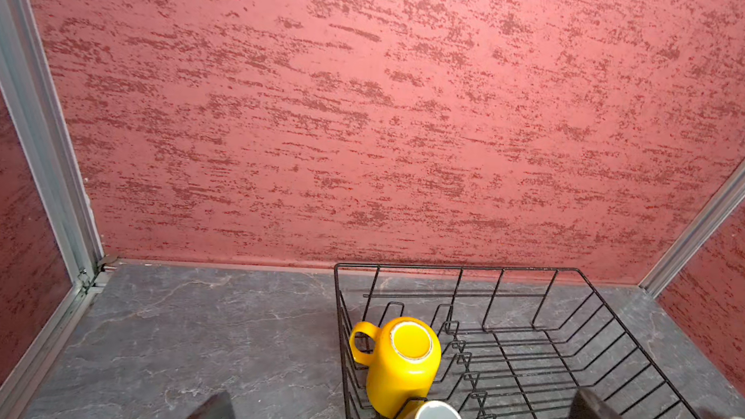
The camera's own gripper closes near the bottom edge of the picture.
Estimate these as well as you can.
Prompt: Give the straight-line distance between the yellow mug at <402, 362> and the tool tip. Give it in cm. No need to be exact. Spell it out.
Response: Thirty centimetres.

